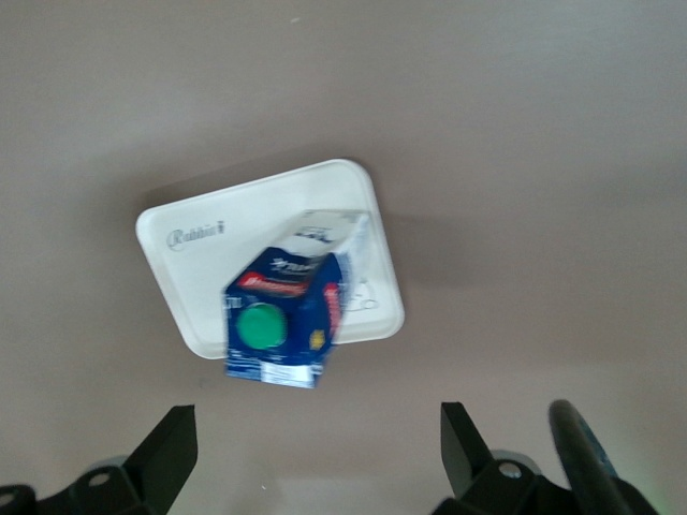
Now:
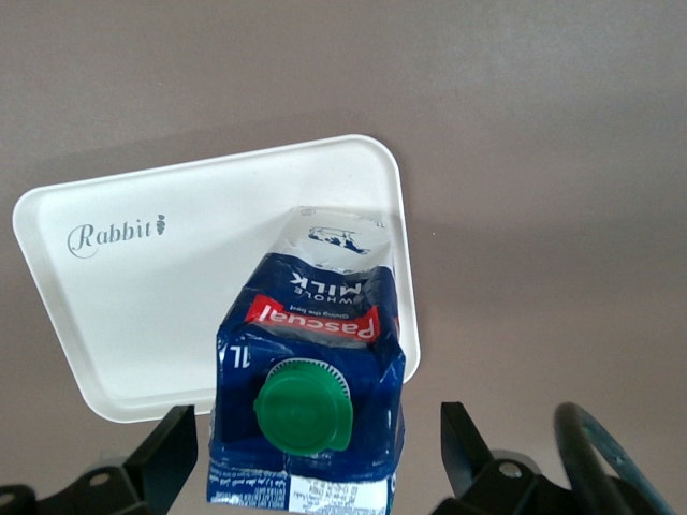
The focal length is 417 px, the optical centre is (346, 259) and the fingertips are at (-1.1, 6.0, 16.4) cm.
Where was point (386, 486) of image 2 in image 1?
[309, 370]
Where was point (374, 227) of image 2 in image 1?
[347, 224]
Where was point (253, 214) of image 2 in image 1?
[277, 217]
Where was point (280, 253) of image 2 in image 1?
[273, 246]
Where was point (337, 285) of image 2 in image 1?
[300, 265]
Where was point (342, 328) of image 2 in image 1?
[290, 288]
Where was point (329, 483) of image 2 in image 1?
[277, 365]
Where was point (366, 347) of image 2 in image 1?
[297, 297]
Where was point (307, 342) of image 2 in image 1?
[265, 295]
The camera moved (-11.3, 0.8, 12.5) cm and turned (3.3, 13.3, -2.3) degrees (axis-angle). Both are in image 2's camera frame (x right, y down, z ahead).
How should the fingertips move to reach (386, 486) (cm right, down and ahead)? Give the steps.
Same point in image 1: (309, 370)
Lens distortion: small
Without the rotation = (309, 370) rotated by (-3.3, -13.3, 2.3) degrees = (201, 399)
Shift in x = 201 − 386 = -185 px
Pixels from centre = 201 − 346 = -145 px
Depth = (focal length × move right − pixels from centre × move ahead) / shift = (417 × (-11.3) − (-145) × 12.5) / (-185) = (-4712.1 − (-1812.5)) / (-185) = -2899.6 / (-185) = 15.7 cm
Right of the camera ≈ 1.6 cm
Down from the camera ≈ 8.7 cm
From the fingertips = (right, down, depth) − fingertips = (1.6, 8.7, 15.7) − (-1.1, 6.0, 16.4) = (2.7, 2.7, -0.7) cm
Between the fingers? no
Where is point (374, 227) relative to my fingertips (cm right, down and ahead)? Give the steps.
Same point in image 1: (347, 224)
Lens distortion: small
Without the rotation = (347, 224) rotated by (-3.3, -13.3, 2.3) degrees = (250, 246)
Shift in x = 250 − 374 = -124 px
Pixels from centre = 250 − 346 = -96 px
Depth = (focal length × move right − pixels from centre × move ahead) / shift = (417 × (-11.3) − (-96) × 12.5) / (-124) = (-4712.1 − (-1200)) / (-124) = -3512.1 / (-124) = 28.3 cm
Right of the camera = (x − centre x) × depth / focal length = (374 − 346) × 28.3 / 417 = 1.9 cm
Down from the camera = (y − centre y) × depth / focal length = (227 − 259) × 28.3 / 417 = -2.2 cm
From the fingertips = (right, down, depth) − fingertips = (1.9, -2.2, 28.3) − (-1.1, 6.0, 16.4) = (3.0, -8.2, 11.9) cm
Between the fingers? no
